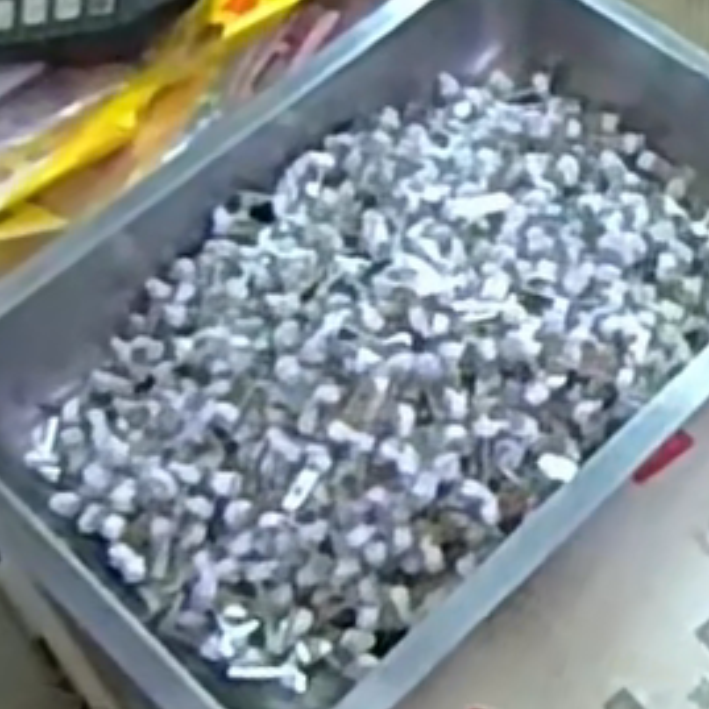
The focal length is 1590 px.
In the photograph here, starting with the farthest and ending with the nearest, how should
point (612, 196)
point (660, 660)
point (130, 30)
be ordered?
point (130, 30)
point (612, 196)
point (660, 660)

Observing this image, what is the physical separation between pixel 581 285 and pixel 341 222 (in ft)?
0.31

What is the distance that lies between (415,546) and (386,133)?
0.18 metres

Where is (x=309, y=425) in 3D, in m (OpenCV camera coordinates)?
(-0.014, 0.023, 0.524)

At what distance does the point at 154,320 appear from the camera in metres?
0.59

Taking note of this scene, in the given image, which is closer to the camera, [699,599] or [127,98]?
[699,599]

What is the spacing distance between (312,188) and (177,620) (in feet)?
0.56

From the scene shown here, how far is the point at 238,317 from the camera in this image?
56.5cm

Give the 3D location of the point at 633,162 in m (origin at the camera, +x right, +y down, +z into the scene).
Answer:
(0.110, -0.076, 0.619)

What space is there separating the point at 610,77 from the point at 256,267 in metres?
0.17

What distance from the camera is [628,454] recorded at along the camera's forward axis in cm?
51.3

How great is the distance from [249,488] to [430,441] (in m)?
0.06

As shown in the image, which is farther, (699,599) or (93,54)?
(93,54)

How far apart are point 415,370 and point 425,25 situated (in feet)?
0.59

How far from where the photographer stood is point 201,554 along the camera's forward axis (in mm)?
529

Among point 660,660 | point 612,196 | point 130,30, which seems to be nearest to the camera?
point 660,660

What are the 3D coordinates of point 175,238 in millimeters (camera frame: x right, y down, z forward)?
(-66, -43, 597)

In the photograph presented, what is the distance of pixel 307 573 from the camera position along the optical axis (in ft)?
1.71

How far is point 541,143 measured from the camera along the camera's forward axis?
24.60 inches

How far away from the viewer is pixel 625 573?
0.53 metres

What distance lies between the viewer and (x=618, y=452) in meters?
0.51

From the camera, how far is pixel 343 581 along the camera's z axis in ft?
1.70

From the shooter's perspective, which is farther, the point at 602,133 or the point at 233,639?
the point at 602,133
